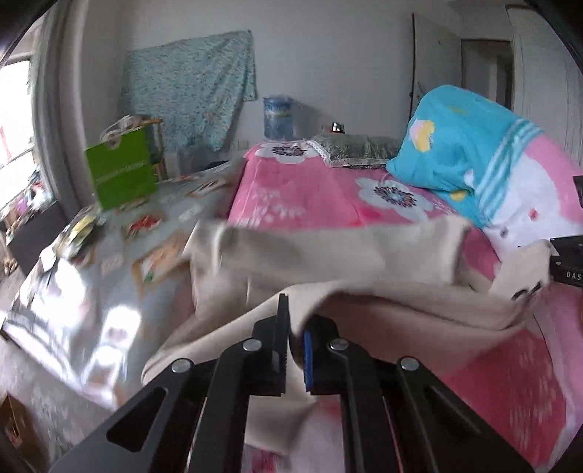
Quick check: how far is the point at (118, 383) from the point at (117, 289)? [centimetres]
about 16.2 cm
Please tell me the depth of the green bag as seen from the camera. [centimetres]
Answer 'can't see it' if you can't see it.
about 51.1 cm
What's the camera's distance to the pink flowered bed at (298, 194)? [centimetres]
Answer 'can't see it' if you can't see it.
about 45.6 cm
Find a grey pillow. Give the pixel, then the depth in centimetres. Answer 'can't see it' if you can't see it.
(357, 149), 67.0 cm
how far between the point at (323, 378) and the point at (476, 186)
[centimetres]
about 49.4 cm
